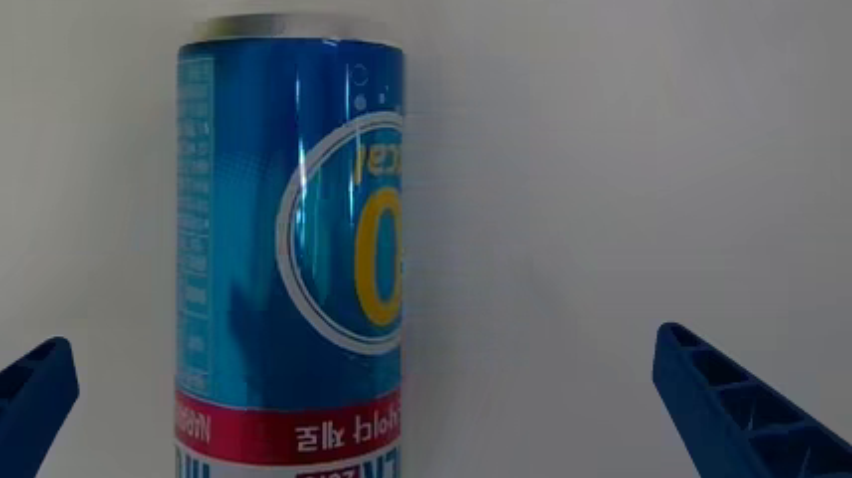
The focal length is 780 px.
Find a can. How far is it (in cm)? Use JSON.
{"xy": [291, 347], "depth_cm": 15.8}
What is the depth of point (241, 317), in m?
0.159
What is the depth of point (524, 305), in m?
0.197
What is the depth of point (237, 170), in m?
0.160
